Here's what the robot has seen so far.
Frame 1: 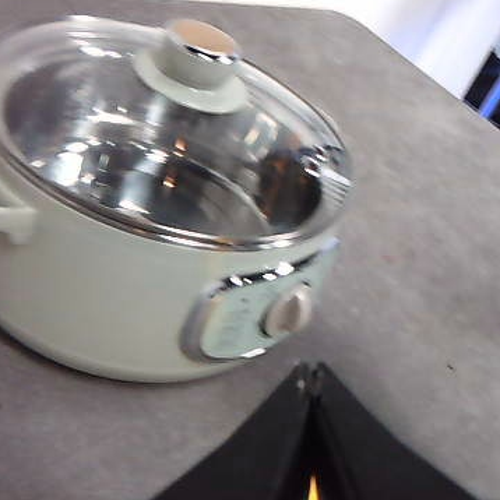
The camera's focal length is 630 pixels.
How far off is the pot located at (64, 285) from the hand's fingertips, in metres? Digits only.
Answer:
0.253
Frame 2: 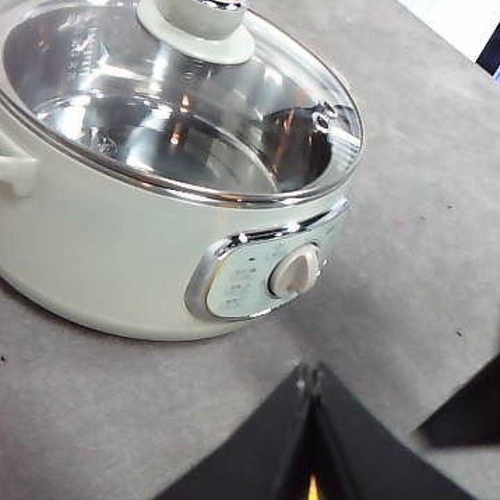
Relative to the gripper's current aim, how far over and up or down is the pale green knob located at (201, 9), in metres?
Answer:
0.060 left and 0.076 up
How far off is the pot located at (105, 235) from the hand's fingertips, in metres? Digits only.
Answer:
0.235
